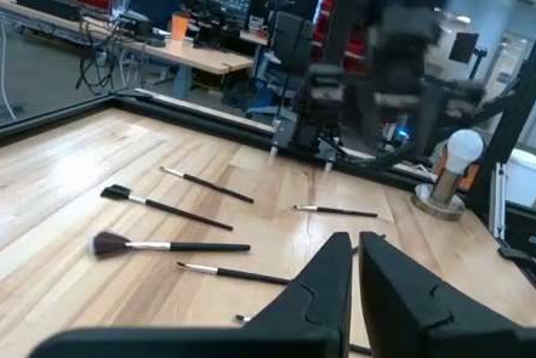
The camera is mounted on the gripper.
how far is the brush at 117,192 away from the gripper tips
(in meters) Round it.
0.43 m
For alignment with the silver ferrule at 138,245, is a rightward move of the end effector required? Answer yes or no.
no
Looking at this photo, what's the depth of the silver ferrule at 138,245 in meters? Round it.
0.38 m
